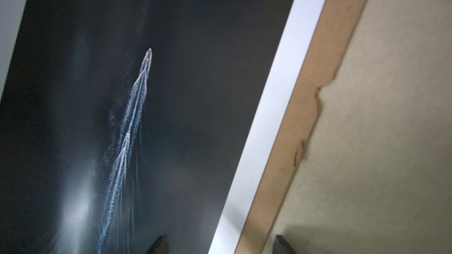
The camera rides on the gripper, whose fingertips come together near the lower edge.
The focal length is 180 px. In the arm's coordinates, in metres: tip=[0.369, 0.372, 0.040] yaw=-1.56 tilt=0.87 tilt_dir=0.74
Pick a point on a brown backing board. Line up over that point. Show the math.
Brown backing board: at (343, 6)
Spot straight below the gripper: (239, 237)
Offset right in the picture ≈ 0.061 m
Offset up in the picture ≈ 0.108 m
Picture right, in the arm's axes = (cos(yaw), sin(yaw)) = (cos(-1.56), sin(-1.56)) = (0.011, -1.000)
Picture up, in the arm's axes = (-sin(yaw), cos(yaw)) = (1.000, 0.011)
Move = offset right × picture right + offset up × picture up = 0.061 × (0.011, -1.000) + 0.108 × (1.000, 0.011) = (0.109, -0.060) m
Target = tip + move = (0.369, 0.372) + (0.109, -0.060) = (0.478, 0.312) m
Length of the move = √(0.109² + (-0.060)²) = 0.124 m
Lined up before the move (within 0.02 m)? 0.124 ≥ 0.02, so no
